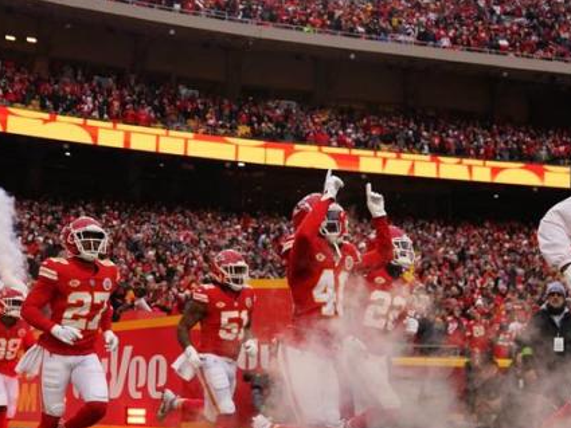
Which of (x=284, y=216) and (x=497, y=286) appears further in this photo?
(x=284, y=216)

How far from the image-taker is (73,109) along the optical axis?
3158cm

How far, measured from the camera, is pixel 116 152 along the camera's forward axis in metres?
35.1

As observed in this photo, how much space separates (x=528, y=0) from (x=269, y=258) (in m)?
23.6

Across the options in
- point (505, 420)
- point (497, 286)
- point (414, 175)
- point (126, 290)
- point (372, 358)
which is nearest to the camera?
point (372, 358)

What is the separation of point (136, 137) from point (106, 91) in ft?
12.6

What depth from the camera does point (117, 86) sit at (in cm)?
3629

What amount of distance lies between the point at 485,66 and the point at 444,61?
1840 mm

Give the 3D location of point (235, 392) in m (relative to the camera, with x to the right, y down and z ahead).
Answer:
(-0.63, 2.30, 10.74)

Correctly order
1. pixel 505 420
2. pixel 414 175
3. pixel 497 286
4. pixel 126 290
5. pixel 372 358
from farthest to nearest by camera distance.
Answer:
1. pixel 414 175
2. pixel 497 286
3. pixel 126 290
4. pixel 505 420
5. pixel 372 358

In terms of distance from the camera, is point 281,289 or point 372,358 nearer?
point 372,358

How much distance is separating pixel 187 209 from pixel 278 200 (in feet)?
14.4

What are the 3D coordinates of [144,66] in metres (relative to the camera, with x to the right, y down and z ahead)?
(-5.98, -6.30, 37.57)

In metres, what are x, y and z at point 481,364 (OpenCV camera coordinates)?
(2.93, 2.25, 12.22)

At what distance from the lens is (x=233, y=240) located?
94.5 feet

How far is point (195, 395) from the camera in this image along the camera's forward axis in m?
11.1

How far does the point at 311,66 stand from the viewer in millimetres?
39095

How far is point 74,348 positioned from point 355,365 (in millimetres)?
2708

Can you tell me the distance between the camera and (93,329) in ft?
27.3

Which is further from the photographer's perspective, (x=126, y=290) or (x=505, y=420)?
(x=126, y=290)

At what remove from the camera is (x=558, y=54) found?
37921mm

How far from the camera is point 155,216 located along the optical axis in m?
31.6

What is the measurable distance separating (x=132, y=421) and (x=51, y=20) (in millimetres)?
27391
